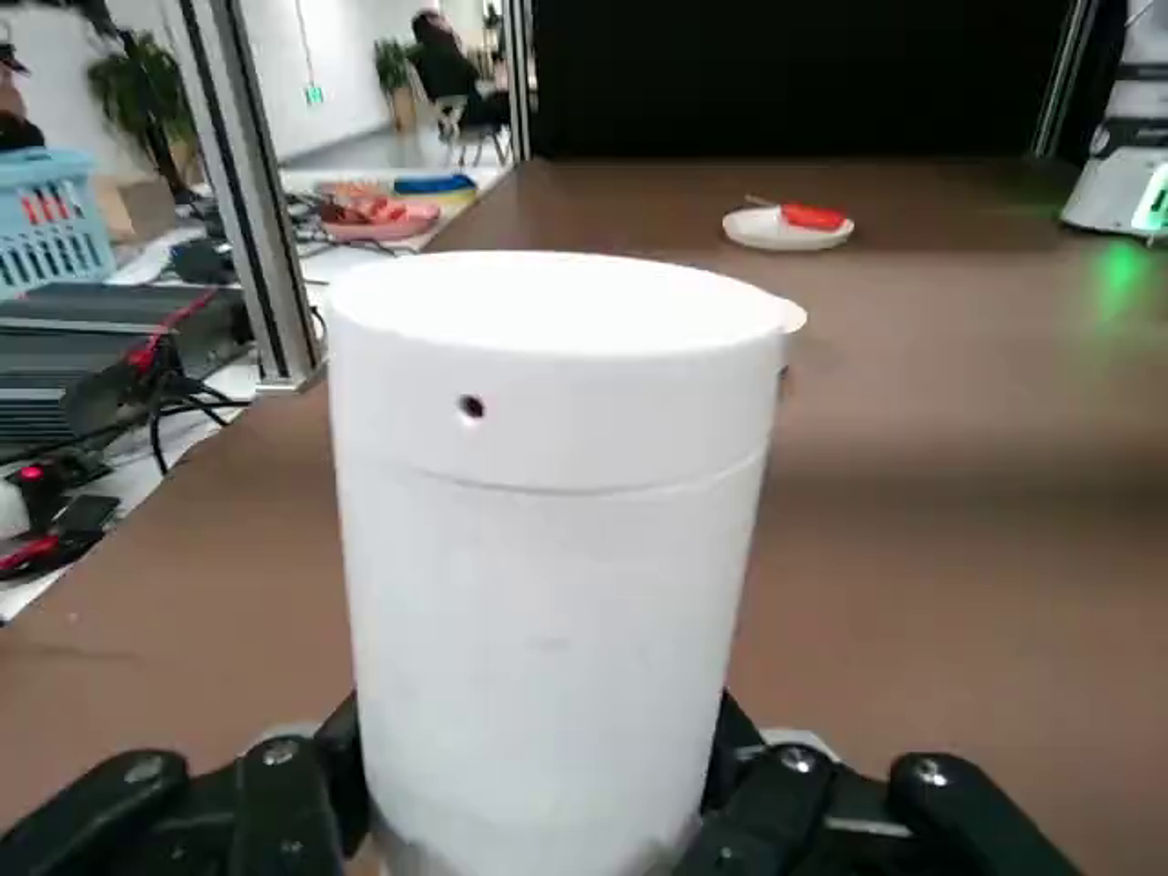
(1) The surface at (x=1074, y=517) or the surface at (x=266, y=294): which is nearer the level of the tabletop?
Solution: The surface at (x=1074, y=517).
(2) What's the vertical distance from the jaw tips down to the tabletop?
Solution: 15.4 centimeters.
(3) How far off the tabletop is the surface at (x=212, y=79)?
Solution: 25.2 centimeters.
